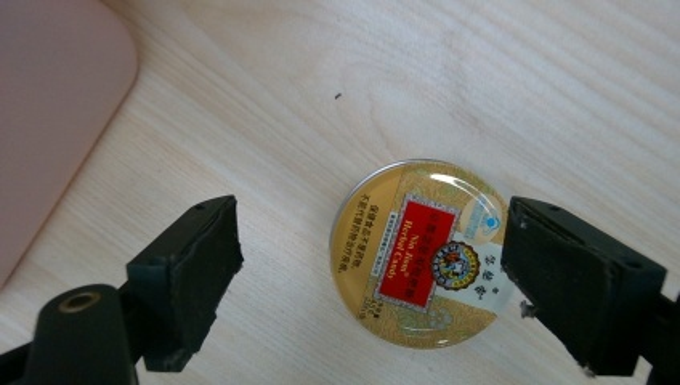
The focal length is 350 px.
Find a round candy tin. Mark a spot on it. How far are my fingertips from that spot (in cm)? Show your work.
Where the fingertips would meet: at (366, 212), depth: about 11.2 cm
Round candy tin: at (424, 284), depth: about 12.9 cm
Forward = object depth - fingertip depth = 12.9 - 11.2 = 1.7 cm
Right of the fingertips: about 2.3 cm
Down from the fingertips: about 2.8 cm
Straight-line distance = sqrt(forward^2 + right^2 + down^2) = sqrt(1.7^2 + 2.3^2 + 2.8^2) = 4.0 cm
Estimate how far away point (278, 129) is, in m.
0.151
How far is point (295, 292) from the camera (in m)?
0.154
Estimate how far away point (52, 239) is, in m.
0.156
